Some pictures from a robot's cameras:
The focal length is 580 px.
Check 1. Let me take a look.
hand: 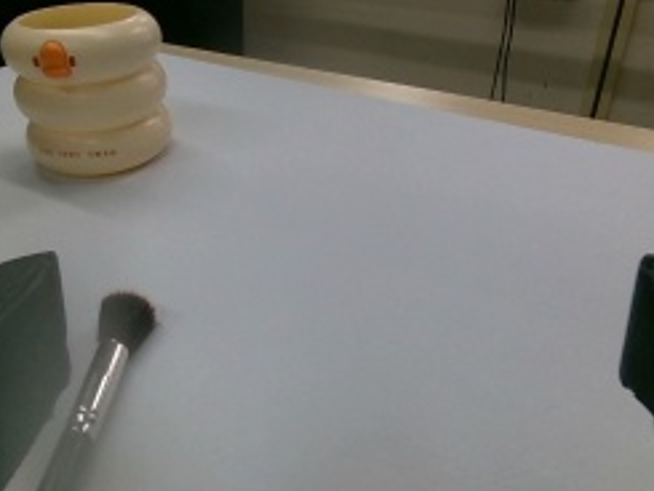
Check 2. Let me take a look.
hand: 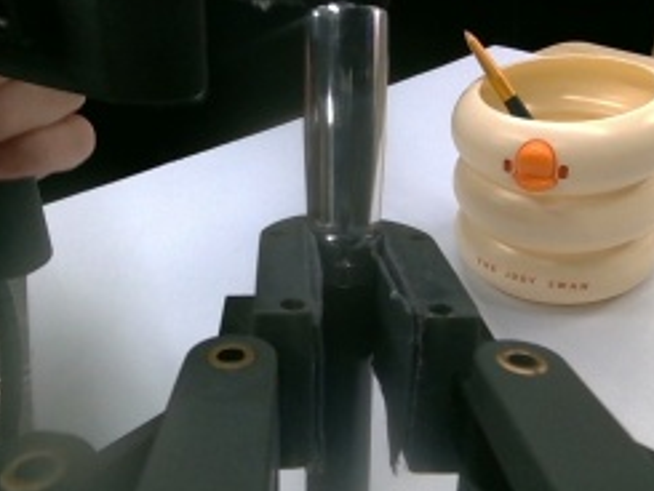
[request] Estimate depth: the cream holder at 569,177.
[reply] Roughly 24.8 centimeters.
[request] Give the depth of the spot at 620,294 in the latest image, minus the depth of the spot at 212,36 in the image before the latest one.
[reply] -113.7 centimeters.
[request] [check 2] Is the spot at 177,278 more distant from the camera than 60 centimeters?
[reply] No.
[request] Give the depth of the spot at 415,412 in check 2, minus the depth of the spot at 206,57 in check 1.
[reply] -62.7 centimeters.
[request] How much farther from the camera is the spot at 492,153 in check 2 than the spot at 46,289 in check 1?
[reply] 18.4 centimeters.
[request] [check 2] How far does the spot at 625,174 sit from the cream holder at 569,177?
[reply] Roughly 2.3 centimeters.
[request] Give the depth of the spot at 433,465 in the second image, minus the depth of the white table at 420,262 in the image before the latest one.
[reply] -23.0 centimeters.
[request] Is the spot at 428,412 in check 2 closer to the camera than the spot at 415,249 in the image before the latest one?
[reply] Yes.
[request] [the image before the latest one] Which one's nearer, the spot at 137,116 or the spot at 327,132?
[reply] The spot at 137,116.
